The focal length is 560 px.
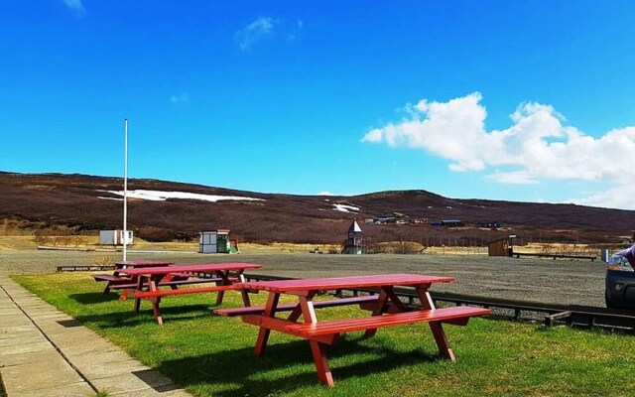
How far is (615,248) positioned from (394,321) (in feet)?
163

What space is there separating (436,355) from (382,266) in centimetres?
1897

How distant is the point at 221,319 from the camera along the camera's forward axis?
8.28 metres

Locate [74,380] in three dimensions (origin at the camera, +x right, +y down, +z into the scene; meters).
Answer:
(-2.16, 1.62, 5.01)

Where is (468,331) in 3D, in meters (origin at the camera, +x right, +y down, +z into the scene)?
(1.82, 1.60, 6.77)

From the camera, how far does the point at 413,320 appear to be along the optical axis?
200 inches

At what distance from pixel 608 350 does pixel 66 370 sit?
5272 mm

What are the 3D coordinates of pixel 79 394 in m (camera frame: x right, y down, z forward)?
(-1.93, 1.59, 4.58)

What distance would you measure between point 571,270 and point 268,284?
835 inches

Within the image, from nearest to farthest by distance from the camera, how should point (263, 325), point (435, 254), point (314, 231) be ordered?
point (263, 325) → point (435, 254) → point (314, 231)

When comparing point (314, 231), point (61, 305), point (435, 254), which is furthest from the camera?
point (314, 231)

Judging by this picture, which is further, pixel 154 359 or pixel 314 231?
pixel 314 231

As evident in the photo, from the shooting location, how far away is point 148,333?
280 inches

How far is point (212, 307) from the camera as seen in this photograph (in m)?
9.59

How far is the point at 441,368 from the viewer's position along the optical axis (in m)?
5.00

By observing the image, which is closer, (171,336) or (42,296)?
(171,336)

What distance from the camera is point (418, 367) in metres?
5.05

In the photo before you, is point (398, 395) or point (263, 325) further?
point (263, 325)

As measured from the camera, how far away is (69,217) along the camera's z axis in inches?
2537

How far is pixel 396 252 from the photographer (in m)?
49.4

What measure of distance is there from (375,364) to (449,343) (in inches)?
41.9

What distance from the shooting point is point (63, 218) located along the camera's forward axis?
63.8 m

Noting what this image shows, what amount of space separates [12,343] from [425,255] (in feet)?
116
